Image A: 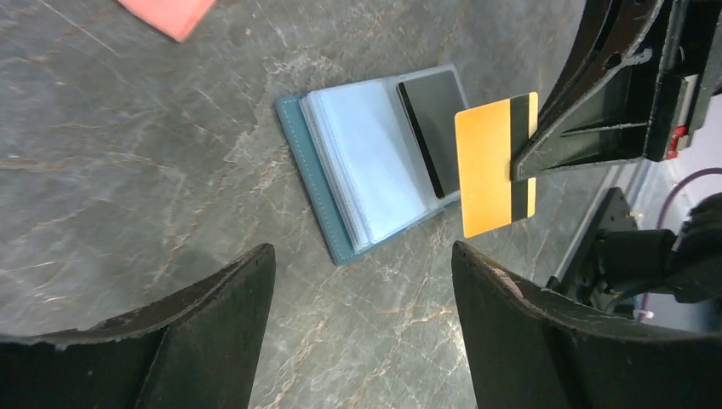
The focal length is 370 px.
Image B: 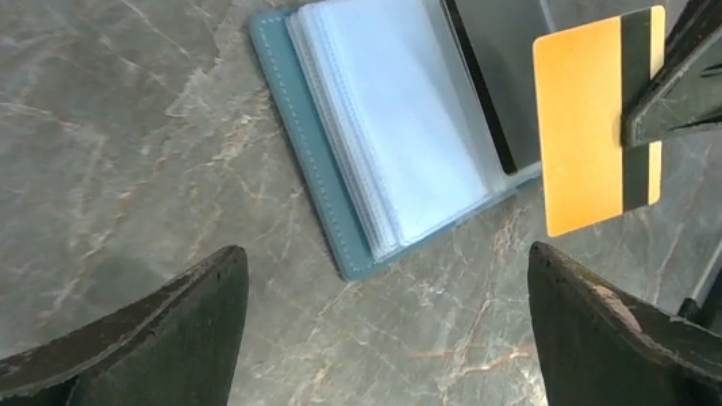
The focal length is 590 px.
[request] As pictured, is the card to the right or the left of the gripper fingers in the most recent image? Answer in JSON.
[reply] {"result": "right"}
